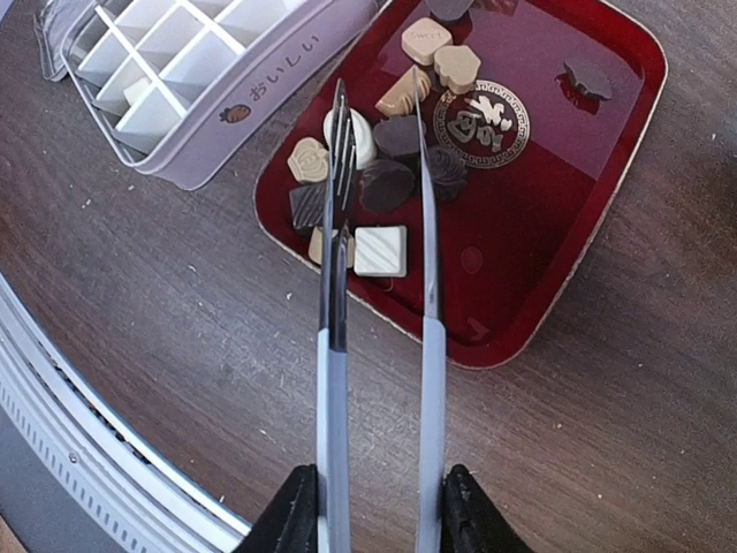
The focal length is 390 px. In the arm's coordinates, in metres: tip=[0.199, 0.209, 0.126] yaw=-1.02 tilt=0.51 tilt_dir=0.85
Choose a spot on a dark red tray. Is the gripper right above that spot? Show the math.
Dark red tray: at (518, 230)
Where the gripper would land: (413, 387)
Gap right in the picture ≈ 0.058 m
Gap up in the picture ≈ 0.084 m
Picture right, in the arm's axes = (cos(yaw), sin(yaw)) = (cos(-1.02), sin(-1.02)) = (0.523, -0.852)
Picture up, in the arm's axes = (-sin(yaw), cos(yaw)) = (0.852, 0.523)
Move = gap right × picture right + gap up × picture up = 0.058 × (0.523, -0.852) + 0.084 × (0.852, 0.523) = (0.102, -0.005) m
New position = tip + move = (0.199, 0.209) + (0.102, -0.005) = (0.301, 0.204) m
Length of the move = √(0.102² + (-0.005)²) = 0.102 m
Lined up (within 0.02 m)? 0.102 ≥ 0.02, so no
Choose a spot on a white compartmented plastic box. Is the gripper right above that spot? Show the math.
White compartmented plastic box: at (177, 80)
Where the gripper would land: (413, 387)
Gap right in the picture ≈ -0.126 m
Gap up in the picture ≈ 0.176 m
Picture right, in the arm's axes = (cos(yaw), sin(yaw)) = (cos(-1.02), sin(-1.02)) = (0.523, -0.852)
Picture up, in the arm's axes = (-sin(yaw), cos(yaw)) = (0.852, 0.523)
Move = gap right × picture right + gap up × picture up = -0.126 × (0.523, -0.852) + 0.176 × (0.852, 0.523) = (0.084, 0.199) m
New position = tip + move = (0.199, 0.209) + (0.084, 0.199) = (0.283, 0.408) m
Length of the move = √(0.084² + 0.199²) = 0.216 m
Lined up (within 0.02 m)? 0.216 ≥ 0.02, so no
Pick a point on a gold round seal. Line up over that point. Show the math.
Gold round seal: at (481, 123)
Where the gripper would land: (413, 387)
Gap right in the picture ≈ 0.042 m
Gap up in the picture ≈ 0.145 m
Picture right, in the arm's axes = (cos(yaw), sin(yaw)) = (cos(-1.02), sin(-1.02)) = (0.523, -0.852)
Picture up, in the arm's axes = (-sin(yaw), cos(yaw)) = (0.852, 0.523)
Move = gap right × picture right + gap up × picture up = 0.042 × (0.523, -0.852) + 0.145 × (0.852, 0.523) = (0.146, 0.040) m
New position = tip + move = (0.199, 0.209) + (0.146, 0.040) = (0.345, 0.249) m
Length of the move = √(0.146² + 0.040²) = 0.151 m
Lined up already (within 0.02 m)? 0.151 ≥ 0.02, so no
